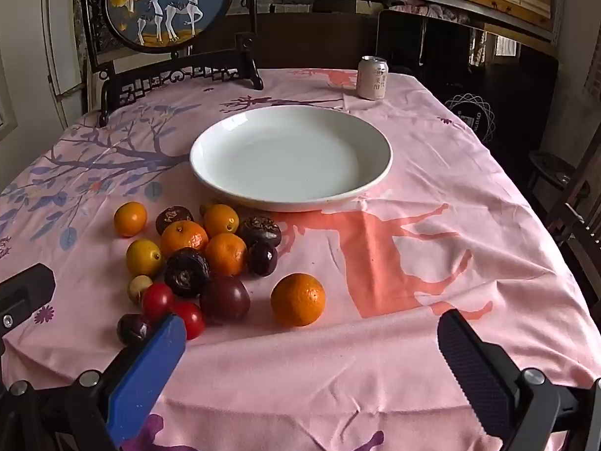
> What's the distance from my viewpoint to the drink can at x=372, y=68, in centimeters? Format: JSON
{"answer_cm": 55.4}
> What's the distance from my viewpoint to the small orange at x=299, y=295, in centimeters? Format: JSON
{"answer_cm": 20.9}
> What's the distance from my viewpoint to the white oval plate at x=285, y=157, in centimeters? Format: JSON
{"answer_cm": 39.2}
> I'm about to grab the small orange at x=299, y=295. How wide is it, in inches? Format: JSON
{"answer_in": 1.6}
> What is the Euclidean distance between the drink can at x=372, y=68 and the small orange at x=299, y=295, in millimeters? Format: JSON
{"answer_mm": 525}
